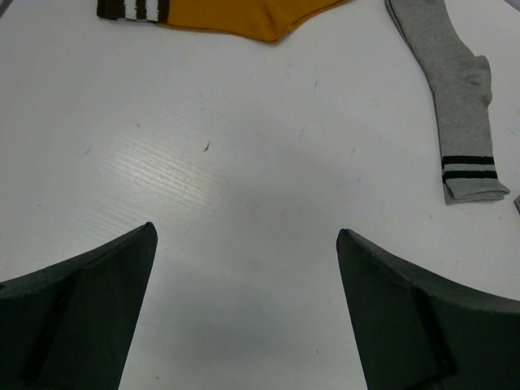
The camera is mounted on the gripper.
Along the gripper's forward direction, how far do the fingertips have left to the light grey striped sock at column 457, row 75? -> 29.8 cm
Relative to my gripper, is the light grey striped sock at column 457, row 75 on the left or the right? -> right
